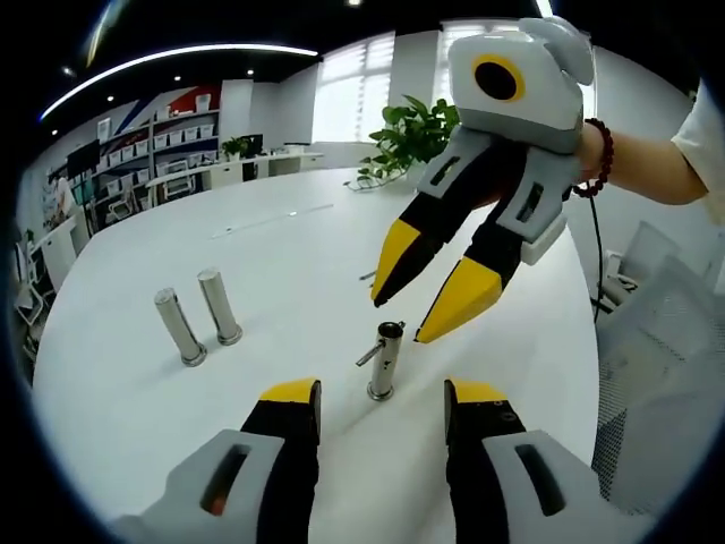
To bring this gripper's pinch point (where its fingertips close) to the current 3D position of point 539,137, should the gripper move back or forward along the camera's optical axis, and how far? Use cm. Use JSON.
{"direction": "back", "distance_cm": 2.5}

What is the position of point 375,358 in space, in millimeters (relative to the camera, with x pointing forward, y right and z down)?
(131, -2, 46)

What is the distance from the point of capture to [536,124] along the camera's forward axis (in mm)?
83

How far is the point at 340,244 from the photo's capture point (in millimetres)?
361

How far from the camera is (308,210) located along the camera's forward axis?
51.0 centimetres

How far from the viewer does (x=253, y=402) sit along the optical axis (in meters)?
0.133

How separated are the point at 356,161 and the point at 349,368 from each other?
3.491 metres

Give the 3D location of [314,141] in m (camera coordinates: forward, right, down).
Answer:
(3.684, -1.145, -2.430)

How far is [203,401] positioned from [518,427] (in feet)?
0.625

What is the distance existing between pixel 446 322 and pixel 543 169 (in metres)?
0.097

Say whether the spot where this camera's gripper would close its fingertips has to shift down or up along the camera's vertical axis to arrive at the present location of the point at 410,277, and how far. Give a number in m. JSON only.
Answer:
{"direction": "up", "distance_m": 0.058}

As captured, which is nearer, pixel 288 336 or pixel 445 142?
pixel 288 336

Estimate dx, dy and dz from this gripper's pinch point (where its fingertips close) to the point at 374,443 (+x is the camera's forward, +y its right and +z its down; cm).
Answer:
(0.7, -0.6, 4.4)

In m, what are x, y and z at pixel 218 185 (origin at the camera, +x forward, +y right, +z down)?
(2.166, -1.852, -1.060)

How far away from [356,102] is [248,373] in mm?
3763

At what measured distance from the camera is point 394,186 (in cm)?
84.1

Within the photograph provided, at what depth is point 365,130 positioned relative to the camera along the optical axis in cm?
292.6

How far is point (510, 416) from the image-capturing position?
0.070 m

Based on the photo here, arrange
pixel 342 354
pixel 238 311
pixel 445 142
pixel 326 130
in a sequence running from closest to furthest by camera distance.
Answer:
pixel 342 354
pixel 238 311
pixel 445 142
pixel 326 130

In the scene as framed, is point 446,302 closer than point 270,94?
Yes

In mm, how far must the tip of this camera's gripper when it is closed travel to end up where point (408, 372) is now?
63

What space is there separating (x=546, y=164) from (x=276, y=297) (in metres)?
0.257

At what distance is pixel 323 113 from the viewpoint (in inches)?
131.17

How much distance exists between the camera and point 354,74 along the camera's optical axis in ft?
8.673

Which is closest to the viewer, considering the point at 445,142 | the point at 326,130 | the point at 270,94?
the point at 445,142

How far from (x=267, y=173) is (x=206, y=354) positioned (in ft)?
14.594

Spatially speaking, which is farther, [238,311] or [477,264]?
[238,311]
